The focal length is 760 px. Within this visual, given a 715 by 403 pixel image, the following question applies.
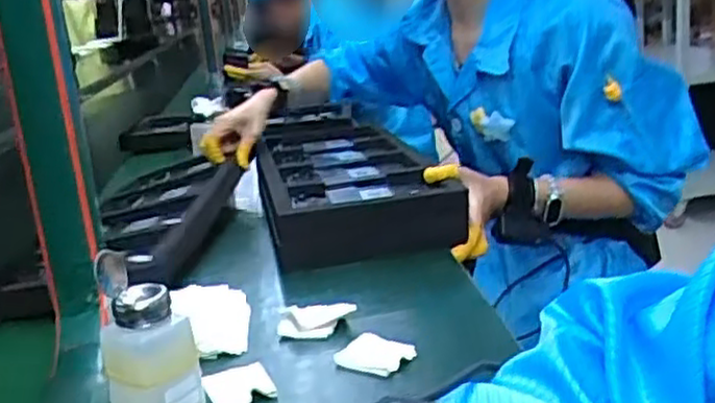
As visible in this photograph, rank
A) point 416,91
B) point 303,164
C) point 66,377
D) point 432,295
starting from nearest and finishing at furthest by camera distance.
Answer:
point 66,377 < point 432,295 < point 303,164 < point 416,91

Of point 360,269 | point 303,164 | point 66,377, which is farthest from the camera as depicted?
point 303,164

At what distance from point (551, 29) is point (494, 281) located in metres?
0.34

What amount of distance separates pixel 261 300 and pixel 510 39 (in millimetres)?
420

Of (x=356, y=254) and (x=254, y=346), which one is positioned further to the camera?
(x=356, y=254)

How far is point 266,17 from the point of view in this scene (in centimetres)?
183.4

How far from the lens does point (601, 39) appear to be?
0.88m

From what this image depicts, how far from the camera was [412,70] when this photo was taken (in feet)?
3.76

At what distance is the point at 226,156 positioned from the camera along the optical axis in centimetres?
107.3

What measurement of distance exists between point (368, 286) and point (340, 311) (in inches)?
3.38

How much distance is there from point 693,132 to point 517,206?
221 millimetres

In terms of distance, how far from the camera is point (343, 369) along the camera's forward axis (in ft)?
2.00

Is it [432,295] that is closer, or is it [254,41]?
[432,295]

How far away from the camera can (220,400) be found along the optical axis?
577mm

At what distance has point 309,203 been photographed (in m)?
0.87

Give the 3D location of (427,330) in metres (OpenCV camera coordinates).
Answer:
(0.060, 0.110, 0.650)

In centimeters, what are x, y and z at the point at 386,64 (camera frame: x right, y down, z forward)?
(4.2, -19.9, 110.9)

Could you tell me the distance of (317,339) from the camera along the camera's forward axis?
66.0cm

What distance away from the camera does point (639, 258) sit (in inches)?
41.63

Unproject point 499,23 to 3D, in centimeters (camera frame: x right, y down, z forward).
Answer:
(16.9, -21.1, 90.7)

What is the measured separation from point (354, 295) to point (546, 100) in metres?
0.35

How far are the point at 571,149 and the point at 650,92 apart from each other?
4.40 inches

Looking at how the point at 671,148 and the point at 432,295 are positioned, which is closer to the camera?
the point at 432,295
